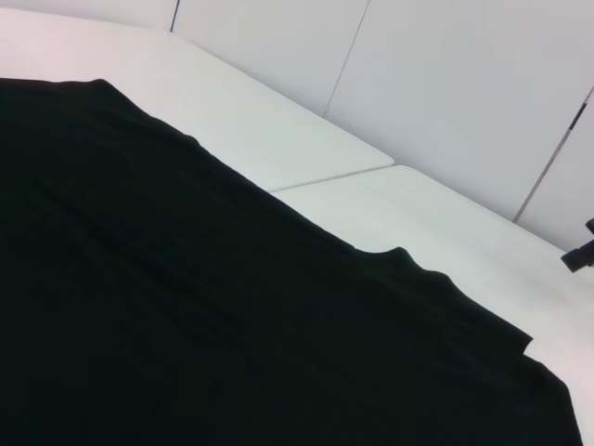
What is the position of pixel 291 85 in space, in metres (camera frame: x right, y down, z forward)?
(0.002, -0.260, 1.039)

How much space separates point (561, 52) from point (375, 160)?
298 millimetres

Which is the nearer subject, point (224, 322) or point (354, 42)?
point (224, 322)

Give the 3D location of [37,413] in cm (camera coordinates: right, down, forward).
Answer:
(-13.0, 9.6, 29.3)

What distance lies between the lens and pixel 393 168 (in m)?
0.90

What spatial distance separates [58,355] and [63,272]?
0.08m

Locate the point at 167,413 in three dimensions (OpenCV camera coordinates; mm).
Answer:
(-70, 106, 322)

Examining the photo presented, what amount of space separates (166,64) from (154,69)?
0.05m

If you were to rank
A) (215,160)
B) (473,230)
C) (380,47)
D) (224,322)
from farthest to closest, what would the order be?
(380,47)
(473,230)
(215,160)
(224,322)

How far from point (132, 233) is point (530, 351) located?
0.38m

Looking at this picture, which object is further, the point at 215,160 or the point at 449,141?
the point at 449,141

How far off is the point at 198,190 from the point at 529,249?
482mm

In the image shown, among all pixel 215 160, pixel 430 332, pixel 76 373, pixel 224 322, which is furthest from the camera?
pixel 215 160

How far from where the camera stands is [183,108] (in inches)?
31.07

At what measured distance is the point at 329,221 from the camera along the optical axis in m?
0.64

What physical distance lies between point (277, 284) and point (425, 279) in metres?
0.18

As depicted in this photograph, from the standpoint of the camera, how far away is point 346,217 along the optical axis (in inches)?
26.13

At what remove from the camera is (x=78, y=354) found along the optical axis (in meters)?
0.34

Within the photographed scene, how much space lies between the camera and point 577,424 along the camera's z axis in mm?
458

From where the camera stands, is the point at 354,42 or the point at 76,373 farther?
the point at 354,42

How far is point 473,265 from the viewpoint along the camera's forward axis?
672 mm

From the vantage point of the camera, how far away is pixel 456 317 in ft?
1.74

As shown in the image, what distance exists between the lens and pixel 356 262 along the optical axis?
553 millimetres
